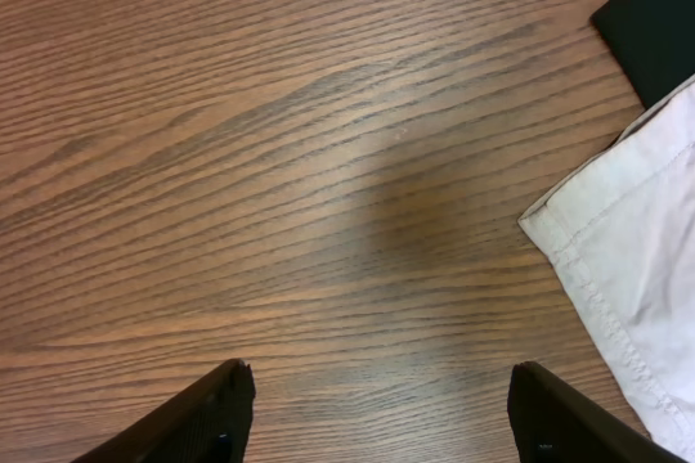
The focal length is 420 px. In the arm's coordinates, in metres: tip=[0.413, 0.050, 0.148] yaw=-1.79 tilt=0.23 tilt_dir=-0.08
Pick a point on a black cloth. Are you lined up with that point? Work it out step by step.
Black cloth: pixel (664, 34)
Where the gripper would land: (389, 236)
Error right in the picture ≈ 0.139 m
Error up in the picture ≈ 0.110 m
Picture right, in the arm's axes = (cos(yaw), sin(yaw)) = (cos(-1.79), sin(-1.79)) = (-0.217, -0.976)
Picture up, in the arm's axes = (-sin(yaw), cos(yaw)) = (0.976, -0.217)
Move = error right × picture right + error up × picture up = 0.139 × (-0.217, -0.976) + 0.110 × (0.976, -0.217) = (0.077, -0.160) m
New position = tip + move = (0.413, 0.050) + (0.077, -0.160) = (0.490, -0.110) m
Length of the move = √(0.077² + (-0.160)²) = 0.178 m
Lined up (within 0.02 m)? 0.178 ≥ 0.02, so no
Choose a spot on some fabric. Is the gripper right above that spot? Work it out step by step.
Fabric: pixel (662, 232)
Where the gripper would land: (389, 236)
Error right in the picture ≈ 0.151 m
Error up in the picture ≈ 0.007 m
Picture right, in the arm's axes = (cos(yaw), sin(yaw)) = (cos(-1.79), sin(-1.79)) = (-0.217, -0.976)
Picture up, in the arm's axes = (-sin(yaw), cos(yaw)) = (0.976, -0.217)
Move = error right × picture right + error up × picture up = 0.151 × (-0.217, -0.976) + 0.007 × (0.976, -0.217) = (-0.026, -0.149) m
New position = tip + move = (0.413, 0.050) + (-0.026, -0.149) = (0.387, -0.099) m
Length of the move = √((-0.026)² + (-0.149)²) = 0.151 m
Lined up (within 0.02 m)? 0.151 ≥ 0.02, so no
